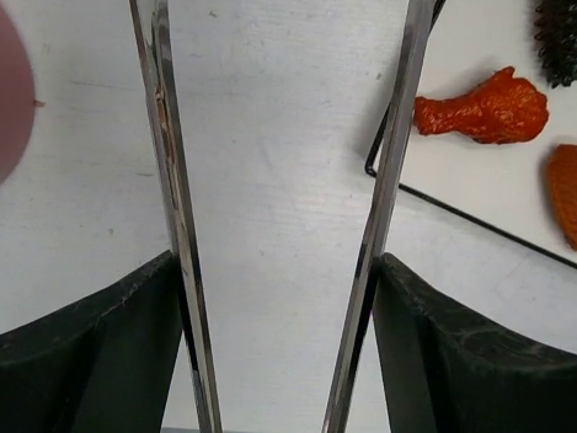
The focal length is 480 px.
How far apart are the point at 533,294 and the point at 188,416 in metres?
0.242

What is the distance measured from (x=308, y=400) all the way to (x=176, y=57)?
0.234 m

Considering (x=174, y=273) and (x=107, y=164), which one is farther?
(x=107, y=164)

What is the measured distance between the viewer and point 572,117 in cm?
26.7

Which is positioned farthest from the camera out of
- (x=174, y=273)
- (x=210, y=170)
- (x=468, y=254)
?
(x=468, y=254)

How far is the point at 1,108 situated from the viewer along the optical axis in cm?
22.6

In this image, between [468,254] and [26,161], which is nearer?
[26,161]

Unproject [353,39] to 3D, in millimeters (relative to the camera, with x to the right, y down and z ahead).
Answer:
(35, -95, 258)

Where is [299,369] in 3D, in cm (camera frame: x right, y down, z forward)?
(0.7, 10.1, 32.1)

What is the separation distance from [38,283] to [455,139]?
258 mm

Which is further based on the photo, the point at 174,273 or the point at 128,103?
the point at 128,103

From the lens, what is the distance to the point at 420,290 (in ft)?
0.351

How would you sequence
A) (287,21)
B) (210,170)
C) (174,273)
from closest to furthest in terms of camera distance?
(174,273) < (287,21) < (210,170)

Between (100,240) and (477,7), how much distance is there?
0.245m

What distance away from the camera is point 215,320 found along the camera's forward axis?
306 mm

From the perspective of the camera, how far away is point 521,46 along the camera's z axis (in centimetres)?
25.2

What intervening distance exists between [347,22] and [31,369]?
236 mm

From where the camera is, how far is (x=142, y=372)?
0.357 ft

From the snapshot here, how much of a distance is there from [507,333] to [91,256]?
0.258 m

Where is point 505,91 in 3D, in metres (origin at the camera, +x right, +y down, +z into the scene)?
(0.108, -0.062, 0.237)

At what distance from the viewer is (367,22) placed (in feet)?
0.839

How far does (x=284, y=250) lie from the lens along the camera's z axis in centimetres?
29.4

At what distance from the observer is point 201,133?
27.0cm
